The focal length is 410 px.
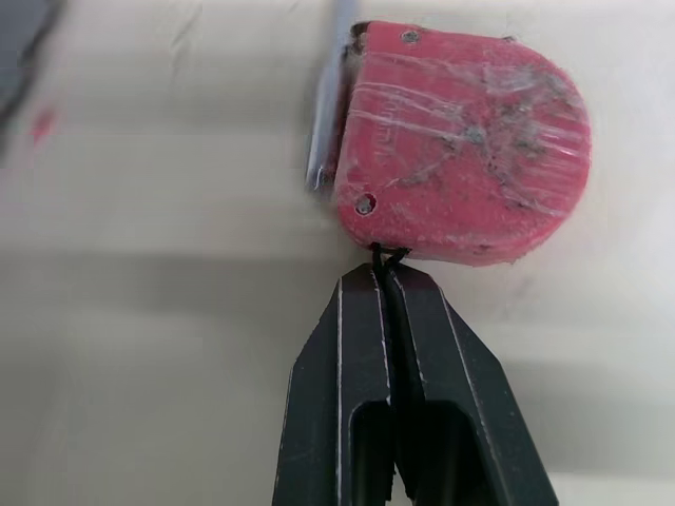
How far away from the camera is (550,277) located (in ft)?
0.328

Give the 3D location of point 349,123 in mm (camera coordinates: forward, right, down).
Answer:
(93, 3, -30)

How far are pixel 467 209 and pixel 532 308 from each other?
3.2 centimetres

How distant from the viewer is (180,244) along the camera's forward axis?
0.109m

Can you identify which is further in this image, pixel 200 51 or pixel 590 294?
pixel 200 51

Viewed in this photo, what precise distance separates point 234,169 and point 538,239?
78 millimetres

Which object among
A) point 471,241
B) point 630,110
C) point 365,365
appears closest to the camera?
point 365,365

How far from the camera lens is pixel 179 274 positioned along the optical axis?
0.349 ft

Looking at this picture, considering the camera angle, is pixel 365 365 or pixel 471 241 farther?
pixel 471 241

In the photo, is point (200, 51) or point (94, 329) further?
point (200, 51)

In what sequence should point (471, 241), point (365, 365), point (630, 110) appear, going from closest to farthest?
point (365, 365)
point (471, 241)
point (630, 110)

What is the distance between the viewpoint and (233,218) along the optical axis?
109 mm

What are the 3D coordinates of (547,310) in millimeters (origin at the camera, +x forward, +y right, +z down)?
(98, 50, 13)

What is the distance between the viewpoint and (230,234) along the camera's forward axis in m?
0.108

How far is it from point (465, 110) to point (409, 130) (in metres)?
0.013

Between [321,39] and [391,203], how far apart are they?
2.61 inches

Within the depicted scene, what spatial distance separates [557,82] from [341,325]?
73 millimetres

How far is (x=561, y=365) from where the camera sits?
9.5 cm

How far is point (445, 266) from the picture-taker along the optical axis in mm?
101

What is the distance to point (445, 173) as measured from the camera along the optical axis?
8.8 cm

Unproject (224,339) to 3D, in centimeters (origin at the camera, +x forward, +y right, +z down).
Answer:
(10.0, -2.7, 2.0)

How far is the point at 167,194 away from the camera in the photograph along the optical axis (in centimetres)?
11.3

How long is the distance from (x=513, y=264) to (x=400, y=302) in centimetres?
3.8
